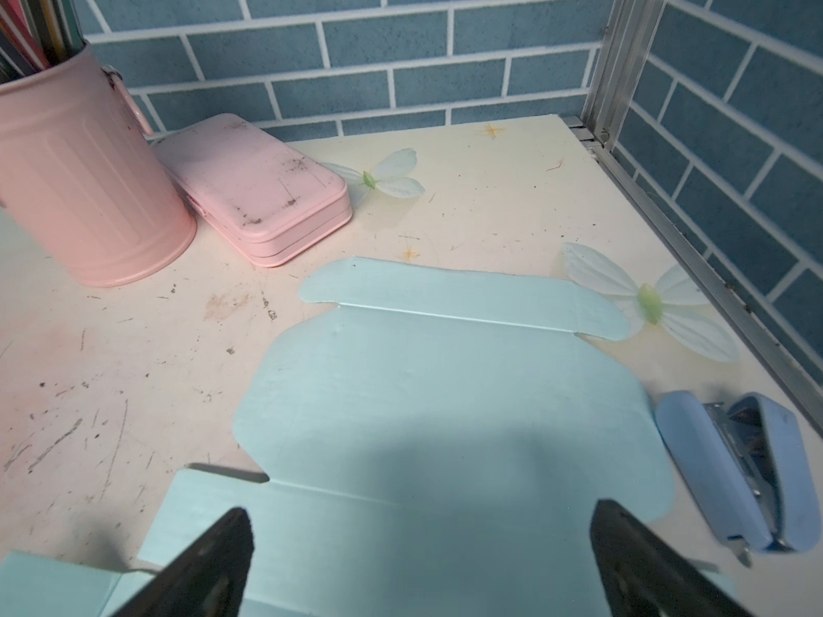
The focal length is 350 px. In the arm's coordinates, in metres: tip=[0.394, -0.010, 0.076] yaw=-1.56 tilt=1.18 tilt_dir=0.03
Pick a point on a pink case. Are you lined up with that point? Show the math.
Pink case: at (257, 186)
Where the gripper would land if it went straight down: (422, 563)
Error right in the image ≈ -0.118 m
Error up in the image ≈ 0.221 m
Image right, in the arm's axes = (cos(yaw), sin(yaw)) = (cos(-1.56), sin(-1.56)) = (0.011, -1.000)
Image up, in the arm's axes = (-sin(yaw), cos(yaw)) = (1.000, 0.011)
Move = error right × image right + error up × image up = -0.118 × (0.011, -1.000) + 0.221 × (1.000, 0.011) = (0.220, 0.120) m
Target = tip + move = (0.394, -0.010) + (0.220, 0.120) = (0.614, 0.110) m
Length of the move = √(0.220² + 0.120²) = 0.251 m
Lined up (within 0.02 m)? 0.251 ≥ 0.02, so no
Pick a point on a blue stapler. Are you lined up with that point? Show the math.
Blue stapler: at (737, 469)
Where the gripper would land if it went straight down: (422, 563)
Error right in the image ≈ 0.127 m
Error up in the image ≈ 0.024 m
Image right, in the arm's axes = (cos(yaw), sin(yaw)) = (cos(-1.56), sin(-1.56)) = (0.011, -1.000)
Image up, in the arm's axes = (-sin(yaw), cos(yaw)) = (1.000, 0.011)
Move = error right × image right + error up × image up = 0.127 × (0.011, -1.000) + 0.024 × (1.000, 0.011) = (0.025, -0.127) m
Target = tip + move = (0.394, -0.010) + (0.025, -0.127) = (0.419, -0.137) m
Length of the move = √(0.025² + (-0.127)²) = 0.129 m
Lined up (within 0.02 m)? 0.129 ≥ 0.02, so no
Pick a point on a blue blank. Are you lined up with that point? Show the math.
Blue blank: at (448, 401)
Where the gripper would land if it went straight down: (422, 563)
Error right in the image ≈ 0.016 m
Error up in the image ≈ 0.066 m
Image right, in the arm's axes = (cos(yaw), sin(yaw)) = (cos(-1.56), sin(-1.56)) = (0.011, -1.000)
Image up, in the arm's axes = (-sin(yaw), cos(yaw)) = (1.000, 0.011)
Move = error right × image right + error up × image up = 0.016 × (0.011, -1.000) + 0.066 × (1.000, 0.011) = (0.066, -0.015) m
Target = tip + move = (0.394, -0.010) + (0.066, -0.015) = (0.460, -0.025) m
Length of the move = √(0.066² + (-0.015)²) = 0.068 m
Lined up (within 0.02 m)? 0.068 ≥ 0.02, so no
